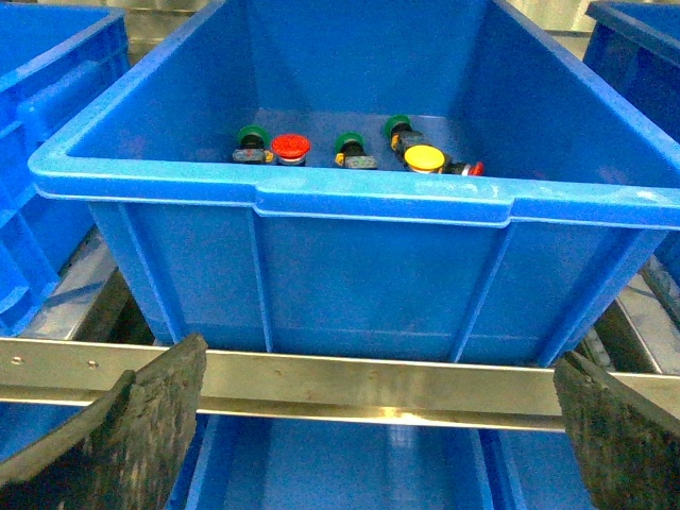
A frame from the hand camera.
**Along the viewing direction, how far away is the blue crate at (361, 201)?
A. 6 centimetres B. 19 centimetres C. 10 centimetres**
B. 19 centimetres

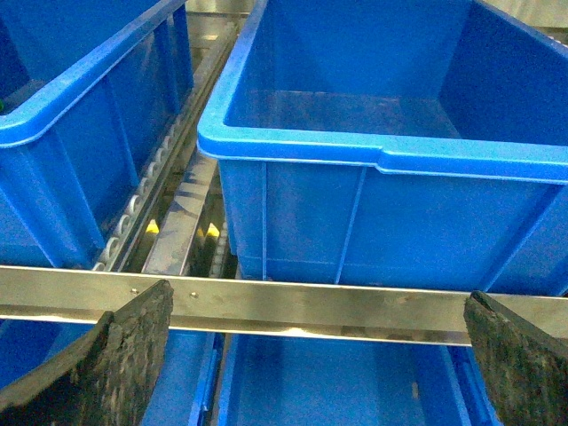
**Along the viewing direction, how far away is the empty blue box at (382, 160)?
A. 14 centimetres B. 21 centimetres C. 10 centimetres**
B. 21 centimetres

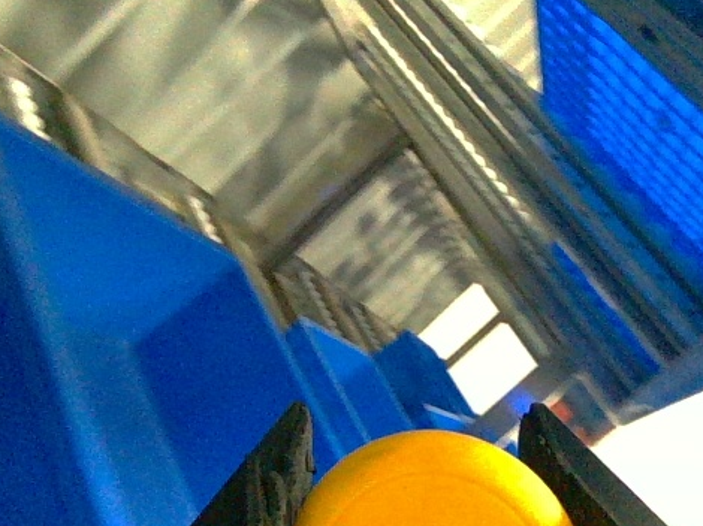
**Along the viewing direction, how far away is pixel (612, 96)?
A. 521 centimetres B. 112 centimetres C. 242 centimetres D. 52 centimetres**
D. 52 centimetres

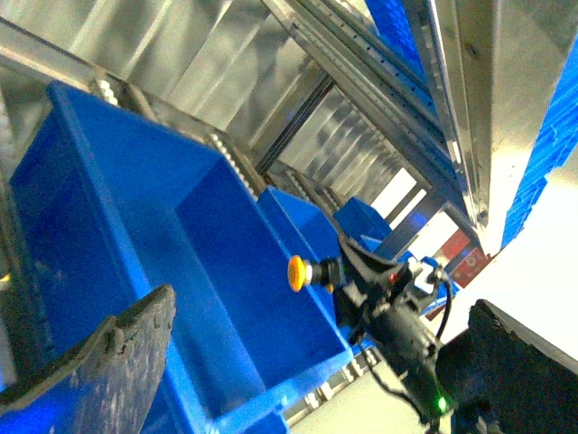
**Along the viewing direction, how far away is the empty blue box at (181, 245)?
A. 69 centimetres B. 305 centimetres C. 145 centimetres**
A. 69 centimetres

